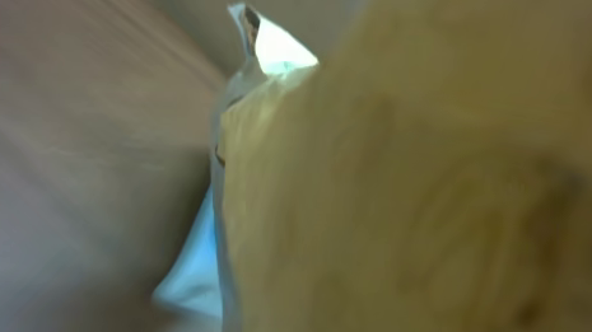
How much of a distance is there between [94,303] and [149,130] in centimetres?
12.3

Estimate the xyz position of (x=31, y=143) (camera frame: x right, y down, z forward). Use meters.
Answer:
(-0.164, -0.015, 0.267)

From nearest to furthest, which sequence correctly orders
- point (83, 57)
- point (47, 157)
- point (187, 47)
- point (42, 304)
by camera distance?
point (42, 304), point (47, 157), point (83, 57), point (187, 47)

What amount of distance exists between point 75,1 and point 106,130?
0.111m

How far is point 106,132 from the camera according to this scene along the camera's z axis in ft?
0.962

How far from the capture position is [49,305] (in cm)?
23.8

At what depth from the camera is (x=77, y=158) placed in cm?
27.7

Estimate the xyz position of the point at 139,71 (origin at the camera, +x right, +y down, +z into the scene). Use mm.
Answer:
(-120, -73, 325)

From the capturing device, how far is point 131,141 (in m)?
0.300

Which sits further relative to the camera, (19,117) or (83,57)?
(83,57)

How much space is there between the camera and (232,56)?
36.1 cm

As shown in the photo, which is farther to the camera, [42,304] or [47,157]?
[47,157]

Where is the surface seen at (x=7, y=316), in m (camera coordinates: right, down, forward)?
(-0.151, 0.079, 0.228)

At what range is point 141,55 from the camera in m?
0.332

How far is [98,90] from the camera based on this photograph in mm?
303

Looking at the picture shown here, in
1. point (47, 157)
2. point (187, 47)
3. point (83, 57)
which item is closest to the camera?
point (47, 157)

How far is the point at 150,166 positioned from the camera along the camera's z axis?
299mm

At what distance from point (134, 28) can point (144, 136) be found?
0.098 meters

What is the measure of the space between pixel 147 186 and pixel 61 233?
0.058 m

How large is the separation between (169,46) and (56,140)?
0.122 metres

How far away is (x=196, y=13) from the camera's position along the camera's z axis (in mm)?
357

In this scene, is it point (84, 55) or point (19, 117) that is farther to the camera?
point (84, 55)

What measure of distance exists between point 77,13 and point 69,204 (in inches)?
5.97
